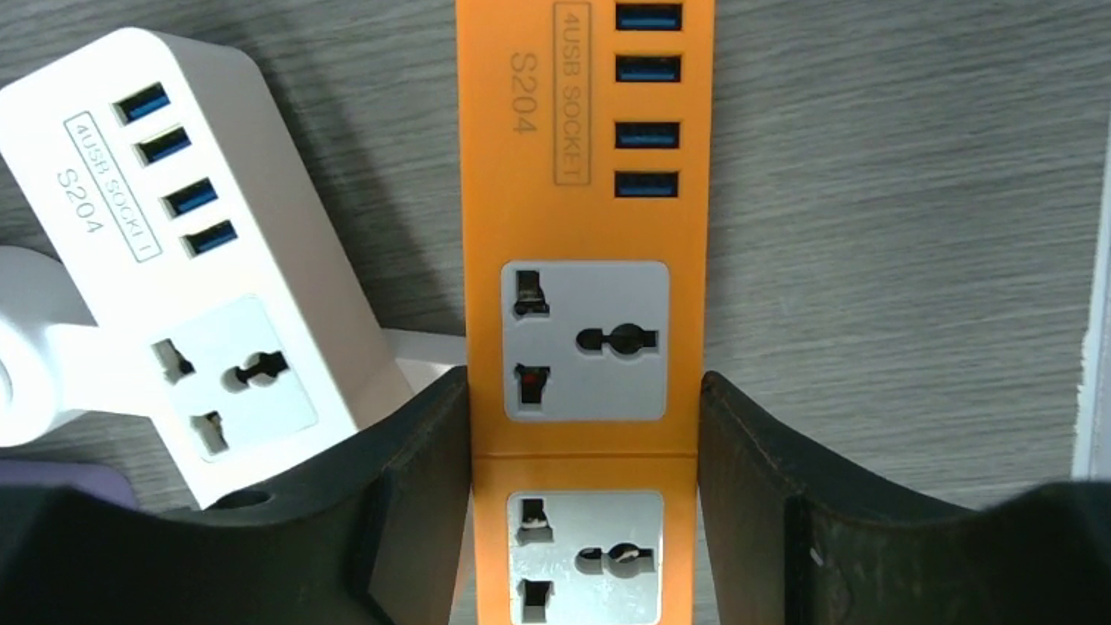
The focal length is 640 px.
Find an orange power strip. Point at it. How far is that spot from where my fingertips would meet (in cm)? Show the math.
Where the fingertips would meet: at (583, 382), depth ≈ 14.9 cm
Orange power strip: at (584, 16), depth ≈ 11.4 cm
Forward = object depth - fingertip depth = 11.4 - 14.9 = -3.5 cm
Right of the fingertips ≈ 0.1 cm
Down from the fingertips ≈ -7.0 cm
Total distance = √(forward² + right² + down²) = √((-3.5)² + 0.1² + (-7.0)²) = 7.8 cm
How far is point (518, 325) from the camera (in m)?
0.13
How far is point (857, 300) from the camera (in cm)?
17.9
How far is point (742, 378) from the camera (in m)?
0.19
